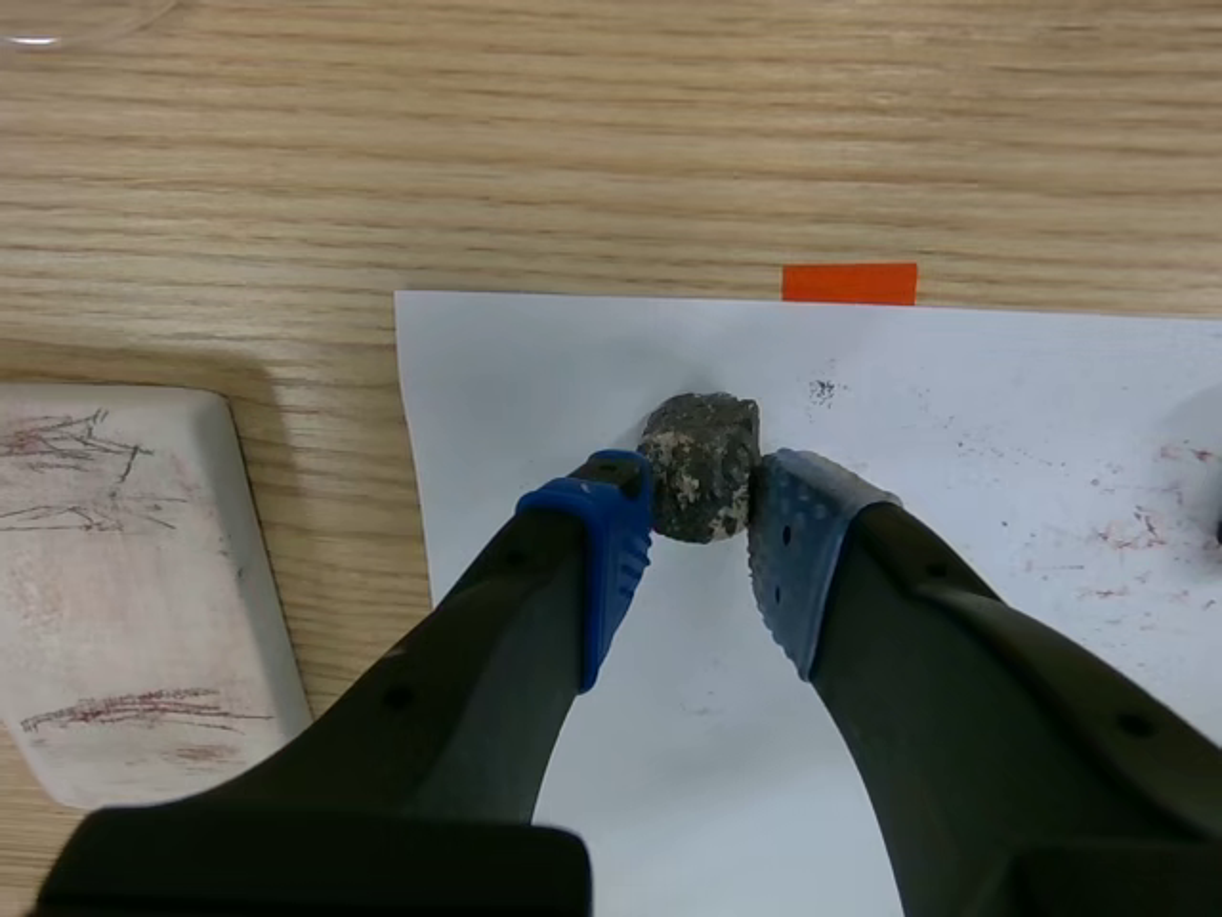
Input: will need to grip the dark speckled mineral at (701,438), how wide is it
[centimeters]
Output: ~1.9 cm
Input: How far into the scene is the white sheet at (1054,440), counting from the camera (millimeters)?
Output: ~125 mm
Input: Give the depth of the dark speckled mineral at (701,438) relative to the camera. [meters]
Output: ~0.133 m
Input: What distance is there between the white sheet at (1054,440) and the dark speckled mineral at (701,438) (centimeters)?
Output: ~5.9 cm
